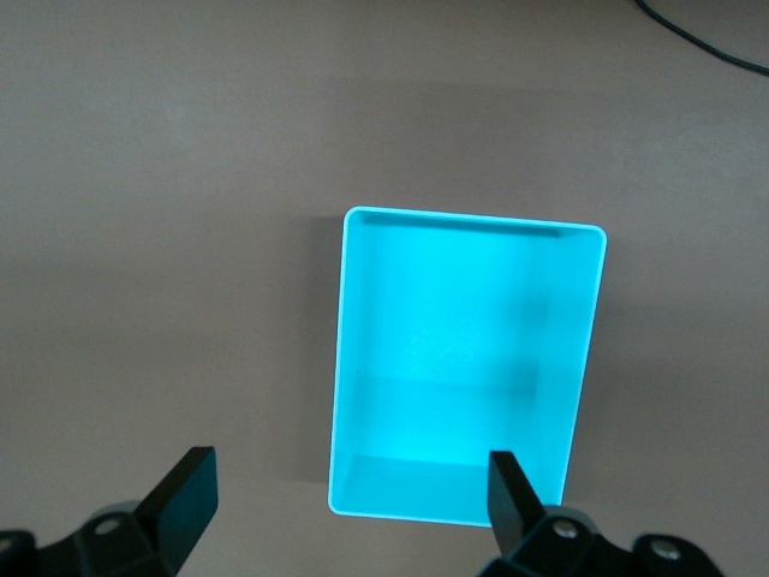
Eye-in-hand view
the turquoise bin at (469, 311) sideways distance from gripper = 10.8 cm right
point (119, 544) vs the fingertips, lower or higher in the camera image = lower
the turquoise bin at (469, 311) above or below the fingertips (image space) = above
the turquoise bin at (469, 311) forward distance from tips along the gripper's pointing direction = 37.3 cm
